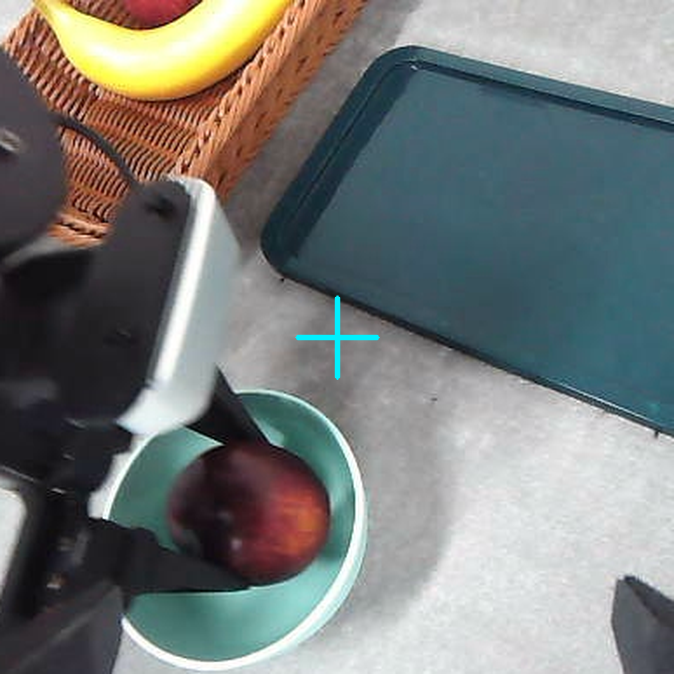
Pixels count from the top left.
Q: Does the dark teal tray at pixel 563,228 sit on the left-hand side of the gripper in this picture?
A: no
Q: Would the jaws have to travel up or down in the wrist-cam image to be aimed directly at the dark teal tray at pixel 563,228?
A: up
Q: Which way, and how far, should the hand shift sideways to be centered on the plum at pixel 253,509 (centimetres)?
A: 4.5 to the left
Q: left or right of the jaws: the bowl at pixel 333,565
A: left
